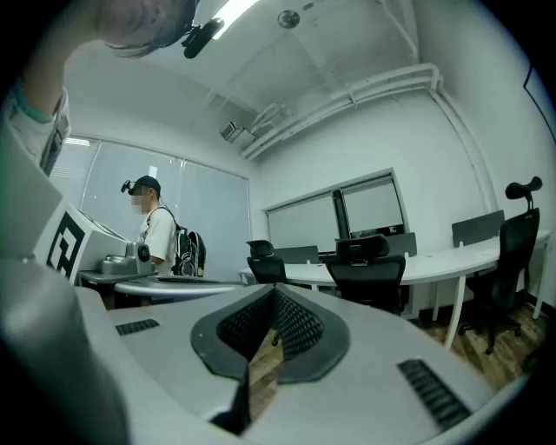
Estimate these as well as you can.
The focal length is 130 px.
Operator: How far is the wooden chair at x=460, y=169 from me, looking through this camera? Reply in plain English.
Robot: I can't find the wooden chair in this picture.
Operator: whether the chair at x=373, y=265 is farther from the viewer than the spot at x=315, y=268
Robot: No
